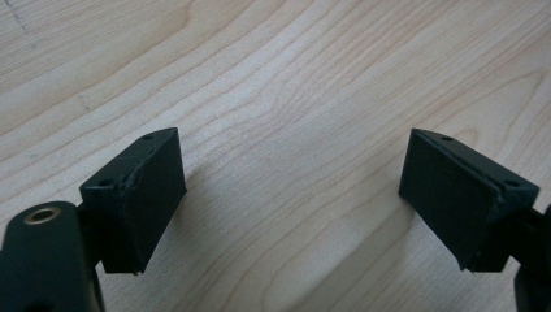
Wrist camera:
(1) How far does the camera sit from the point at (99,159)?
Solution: Roughly 0.113 m
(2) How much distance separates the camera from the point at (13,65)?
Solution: Roughly 0.129 m
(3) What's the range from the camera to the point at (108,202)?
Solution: Roughly 0.064 m
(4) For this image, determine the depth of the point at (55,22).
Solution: Roughly 0.139 m
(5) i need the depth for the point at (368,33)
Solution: Roughly 0.141 m
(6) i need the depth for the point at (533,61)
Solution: Roughly 0.136 m
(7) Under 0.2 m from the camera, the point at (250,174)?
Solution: Yes
